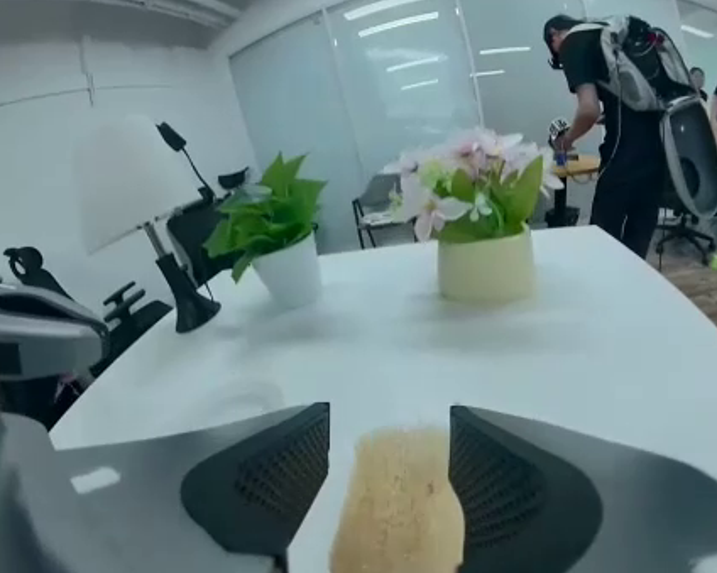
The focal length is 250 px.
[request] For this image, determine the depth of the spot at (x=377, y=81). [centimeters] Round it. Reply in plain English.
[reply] The spot at (x=377, y=81) lies at roughly 172 cm from the camera.
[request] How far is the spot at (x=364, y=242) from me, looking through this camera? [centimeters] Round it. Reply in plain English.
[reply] The z-distance from the camera to the spot at (x=364, y=242) is 226 cm.
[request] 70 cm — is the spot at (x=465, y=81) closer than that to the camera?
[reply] nope
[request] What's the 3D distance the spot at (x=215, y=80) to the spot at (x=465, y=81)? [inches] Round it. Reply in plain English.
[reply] The direct distance between the spot at (x=215, y=80) and the spot at (x=465, y=81) works out to 90 in.
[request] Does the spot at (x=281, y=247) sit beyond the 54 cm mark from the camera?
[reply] nope
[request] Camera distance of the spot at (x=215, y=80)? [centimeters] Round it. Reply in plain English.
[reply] The spot at (x=215, y=80) has a depth from the camera of 194 cm.
